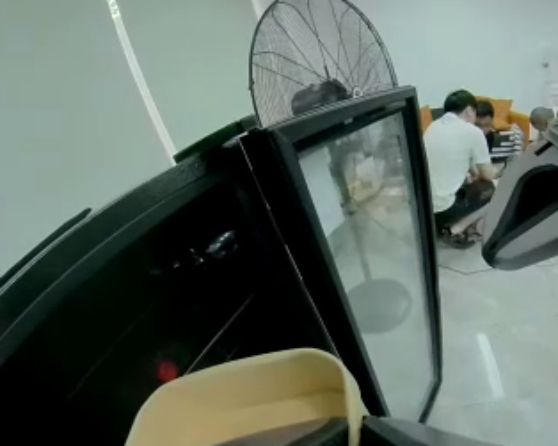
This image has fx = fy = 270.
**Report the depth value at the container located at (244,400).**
roughly 151 mm

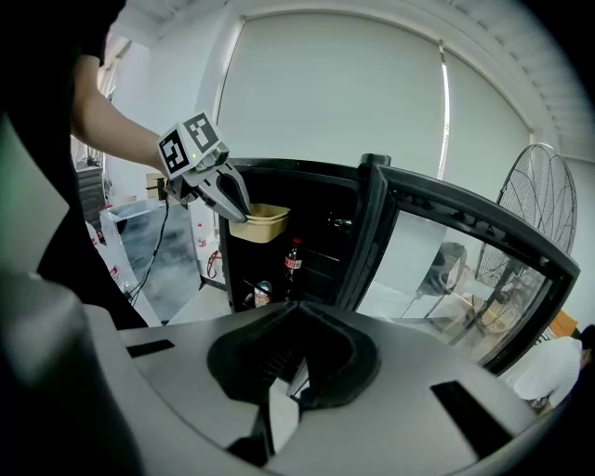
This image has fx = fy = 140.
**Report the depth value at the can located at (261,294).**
roughly 478 mm

